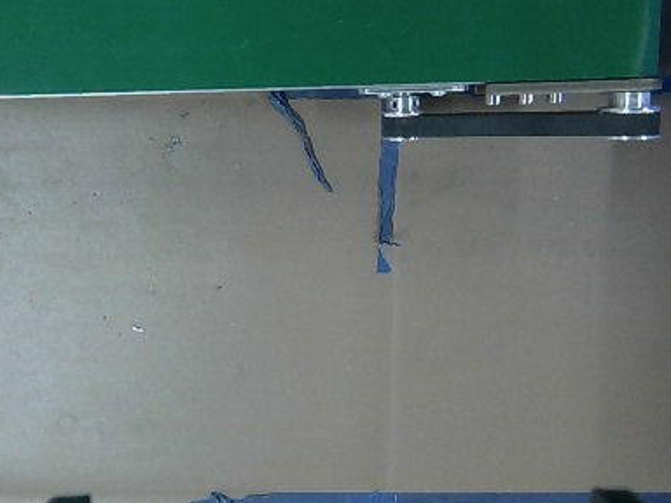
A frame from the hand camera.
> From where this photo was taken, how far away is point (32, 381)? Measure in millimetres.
463 mm.
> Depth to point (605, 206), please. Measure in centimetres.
45.6 cm.
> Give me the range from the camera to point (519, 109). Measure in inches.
15.1 in.
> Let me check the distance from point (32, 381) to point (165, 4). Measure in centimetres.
23.8 cm.
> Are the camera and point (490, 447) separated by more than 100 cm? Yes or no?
No.
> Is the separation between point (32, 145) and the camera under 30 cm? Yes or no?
No.
